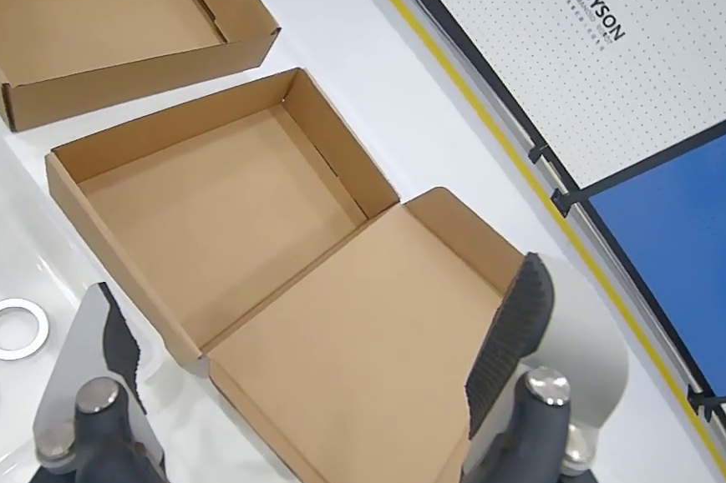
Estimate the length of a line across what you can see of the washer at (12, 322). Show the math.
Real size: about 4.8 cm
Endpoints: (12, 299), (12, 360)
Apparent size = 360 - 299 = 61 px
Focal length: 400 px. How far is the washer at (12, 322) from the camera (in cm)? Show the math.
Depth = focal length * real size / apparent size = 400 * 4.8 / 61 = 31.5 cm
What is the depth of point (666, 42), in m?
1.334
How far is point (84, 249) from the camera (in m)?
0.357
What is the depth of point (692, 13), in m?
1.230
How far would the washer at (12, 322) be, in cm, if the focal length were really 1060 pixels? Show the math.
Depth = focal length * real size / apparent size = 1060 * 4.8 / 61 = 83.4 cm
